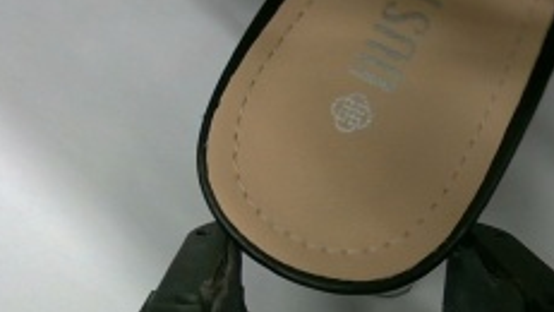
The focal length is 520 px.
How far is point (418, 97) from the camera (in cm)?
8.2
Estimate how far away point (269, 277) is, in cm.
14.2
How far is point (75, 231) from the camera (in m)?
0.148
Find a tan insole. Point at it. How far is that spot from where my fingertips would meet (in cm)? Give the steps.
Where the fingertips would meet: pixel (340, 255), depth ≈ 11.2 cm
Tan insole: pixel (372, 94), depth ≈ 8.2 cm
Forward = object depth - fingertip depth = 8.2 - 11.2 = -3.0 cm
Right of the fingertips ≈ 0.3 cm
Down from the fingertips ≈ -2.7 cm
Total distance = √(forward² + right² + down²) = √((-3.0)² + 0.3² + (-2.7)²) = 4.0 cm
